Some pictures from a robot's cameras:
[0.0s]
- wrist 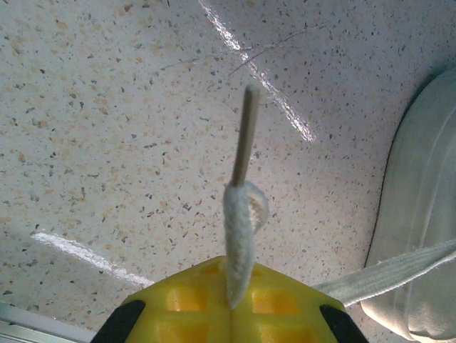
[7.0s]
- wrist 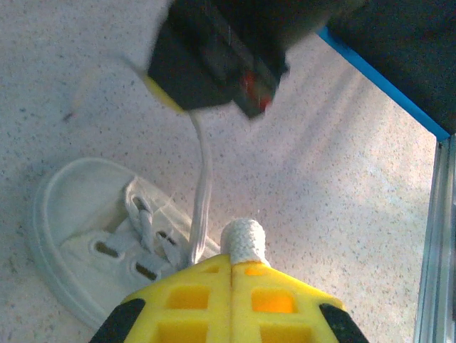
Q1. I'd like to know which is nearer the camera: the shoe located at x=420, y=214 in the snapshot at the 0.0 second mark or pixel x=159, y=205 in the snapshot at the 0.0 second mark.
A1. Pixel x=159, y=205 in the snapshot at the 0.0 second mark.

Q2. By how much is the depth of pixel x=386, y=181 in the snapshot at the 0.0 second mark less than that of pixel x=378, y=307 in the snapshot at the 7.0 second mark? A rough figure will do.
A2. 5 centimetres.

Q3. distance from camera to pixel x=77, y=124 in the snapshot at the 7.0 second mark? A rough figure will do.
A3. ~26 centimetres.

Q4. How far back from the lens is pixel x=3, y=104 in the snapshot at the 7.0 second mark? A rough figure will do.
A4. ~24 centimetres.

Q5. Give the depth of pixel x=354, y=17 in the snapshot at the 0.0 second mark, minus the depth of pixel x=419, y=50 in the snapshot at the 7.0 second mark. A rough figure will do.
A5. -33 centimetres.

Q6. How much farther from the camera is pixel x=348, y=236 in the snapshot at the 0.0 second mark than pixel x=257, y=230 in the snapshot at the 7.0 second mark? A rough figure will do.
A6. 15 centimetres.

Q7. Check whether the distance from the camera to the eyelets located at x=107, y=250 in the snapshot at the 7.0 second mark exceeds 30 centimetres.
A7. No.

